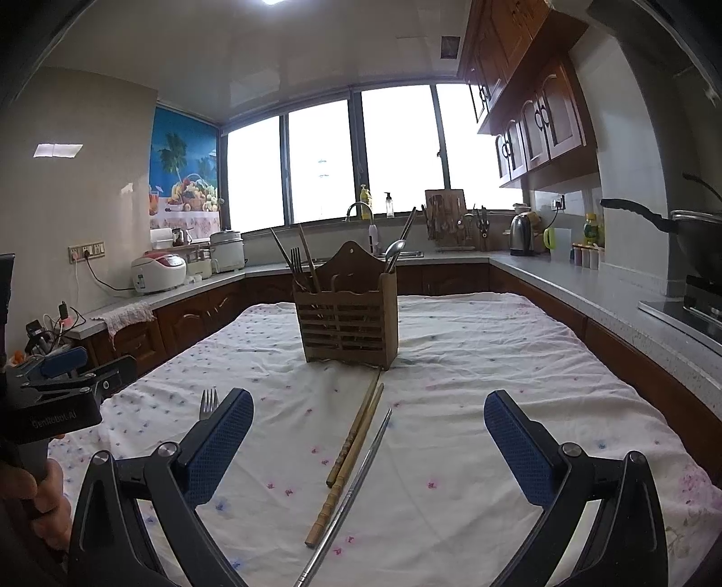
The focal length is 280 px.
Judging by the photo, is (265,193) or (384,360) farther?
(265,193)

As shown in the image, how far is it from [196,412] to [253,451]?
12.6 centimetres

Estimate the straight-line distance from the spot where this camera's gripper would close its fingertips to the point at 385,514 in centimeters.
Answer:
12.1

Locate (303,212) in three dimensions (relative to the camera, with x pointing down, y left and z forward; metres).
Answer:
(-0.813, 0.528, 2.188)

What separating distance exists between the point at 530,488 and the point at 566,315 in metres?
0.642

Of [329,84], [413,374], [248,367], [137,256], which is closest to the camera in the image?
[413,374]

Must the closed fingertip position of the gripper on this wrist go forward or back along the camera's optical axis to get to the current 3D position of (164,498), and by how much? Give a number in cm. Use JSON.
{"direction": "back", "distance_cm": 8.9}

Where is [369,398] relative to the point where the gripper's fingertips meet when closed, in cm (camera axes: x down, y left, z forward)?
(7.1, -0.3, 19.7)

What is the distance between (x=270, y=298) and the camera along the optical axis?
1.595 m

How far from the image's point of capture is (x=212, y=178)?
81.02 inches

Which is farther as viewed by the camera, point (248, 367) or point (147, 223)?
point (147, 223)

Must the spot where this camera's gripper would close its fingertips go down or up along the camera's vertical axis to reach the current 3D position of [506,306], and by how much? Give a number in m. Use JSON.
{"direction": "up", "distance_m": 0.044}

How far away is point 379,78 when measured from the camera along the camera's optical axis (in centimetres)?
167.6

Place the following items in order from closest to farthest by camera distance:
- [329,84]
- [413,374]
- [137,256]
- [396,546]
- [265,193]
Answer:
[396,546] < [413,374] < [137,256] < [329,84] < [265,193]

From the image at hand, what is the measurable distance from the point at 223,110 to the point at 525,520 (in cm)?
289.2

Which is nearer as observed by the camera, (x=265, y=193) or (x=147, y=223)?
(x=147, y=223)

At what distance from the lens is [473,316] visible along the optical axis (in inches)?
22.94

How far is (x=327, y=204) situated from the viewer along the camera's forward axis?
213.6 cm

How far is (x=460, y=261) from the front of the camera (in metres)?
1.365

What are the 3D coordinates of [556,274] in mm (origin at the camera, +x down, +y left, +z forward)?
(-112, -610, 735)

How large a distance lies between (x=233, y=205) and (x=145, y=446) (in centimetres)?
254.6

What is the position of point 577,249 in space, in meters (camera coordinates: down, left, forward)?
(-0.254, -0.893, 0.902)

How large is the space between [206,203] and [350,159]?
1308 millimetres

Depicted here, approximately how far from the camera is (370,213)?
1.808 meters

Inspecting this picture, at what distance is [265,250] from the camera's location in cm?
218.6

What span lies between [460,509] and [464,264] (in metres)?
1.347

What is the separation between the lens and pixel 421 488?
7.31 inches
